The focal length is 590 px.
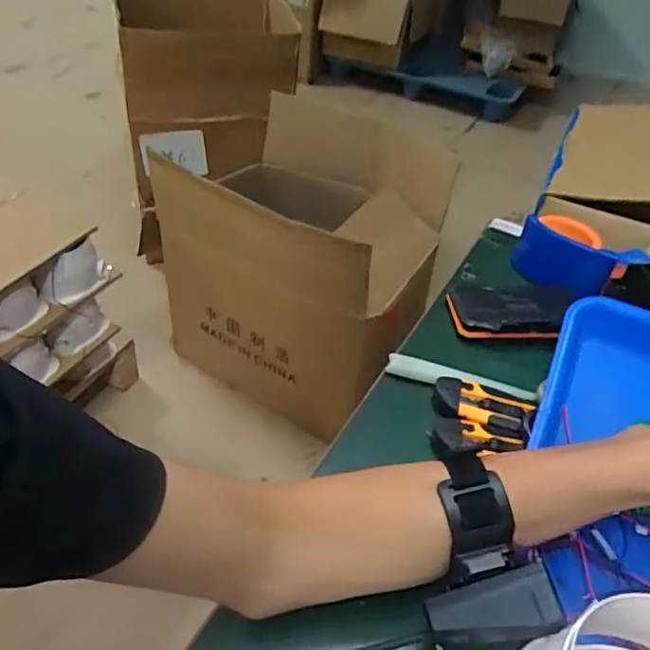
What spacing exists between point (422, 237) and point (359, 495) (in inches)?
42.11

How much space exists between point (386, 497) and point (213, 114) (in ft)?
4.47

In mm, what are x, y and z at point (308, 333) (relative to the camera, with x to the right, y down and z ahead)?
(-32, 15, 1126)

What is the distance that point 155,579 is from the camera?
0.973 feet

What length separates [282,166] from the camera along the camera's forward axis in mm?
1429

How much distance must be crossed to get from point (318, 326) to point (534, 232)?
0.55 meters

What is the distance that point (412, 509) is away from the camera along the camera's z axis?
32.4 centimetres

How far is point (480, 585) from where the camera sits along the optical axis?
1.044ft

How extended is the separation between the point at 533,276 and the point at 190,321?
924 millimetres

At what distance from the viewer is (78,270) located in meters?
1.10

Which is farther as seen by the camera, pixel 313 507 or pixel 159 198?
pixel 159 198

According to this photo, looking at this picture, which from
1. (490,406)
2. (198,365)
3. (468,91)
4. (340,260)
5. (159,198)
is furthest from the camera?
(468,91)

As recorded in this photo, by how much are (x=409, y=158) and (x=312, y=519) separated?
99.6cm

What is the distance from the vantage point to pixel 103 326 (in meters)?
1.22

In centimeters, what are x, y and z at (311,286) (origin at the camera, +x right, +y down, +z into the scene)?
(-2.4, -6.7, 102.8)

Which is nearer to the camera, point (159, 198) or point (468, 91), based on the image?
point (159, 198)

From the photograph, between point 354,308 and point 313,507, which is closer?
point 313,507

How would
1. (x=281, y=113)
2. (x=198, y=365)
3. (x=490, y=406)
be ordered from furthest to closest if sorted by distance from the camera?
(x=198, y=365), (x=281, y=113), (x=490, y=406)

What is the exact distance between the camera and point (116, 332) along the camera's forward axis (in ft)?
4.08

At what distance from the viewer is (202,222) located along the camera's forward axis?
1.12 meters

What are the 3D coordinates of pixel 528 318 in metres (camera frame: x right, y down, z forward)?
(0.187, -0.006, 0.540)

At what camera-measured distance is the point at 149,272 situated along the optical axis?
1791 mm

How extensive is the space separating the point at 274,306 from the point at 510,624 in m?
0.88
